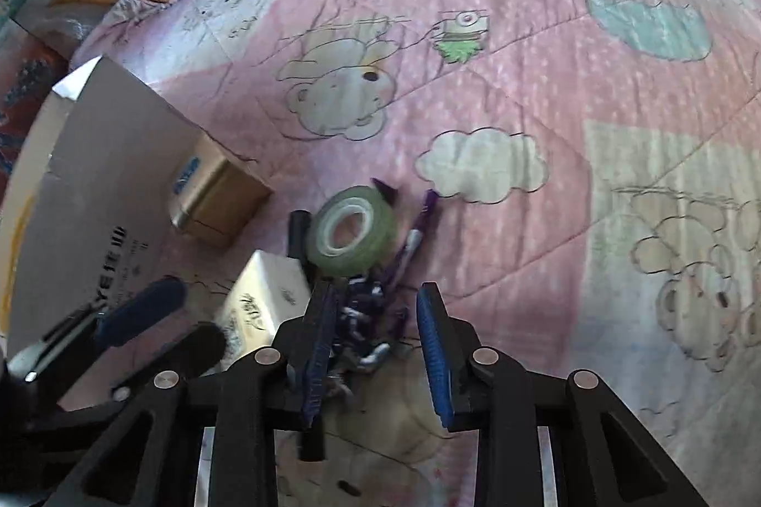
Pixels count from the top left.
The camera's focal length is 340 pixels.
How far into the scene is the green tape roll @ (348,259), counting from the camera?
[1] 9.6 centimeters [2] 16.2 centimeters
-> [2]
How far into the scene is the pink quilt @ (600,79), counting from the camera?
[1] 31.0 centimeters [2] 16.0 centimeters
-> [2]
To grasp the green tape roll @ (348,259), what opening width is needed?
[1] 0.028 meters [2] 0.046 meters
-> [2]
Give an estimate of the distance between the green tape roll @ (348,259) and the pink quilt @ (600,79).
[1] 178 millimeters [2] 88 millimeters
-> [1]
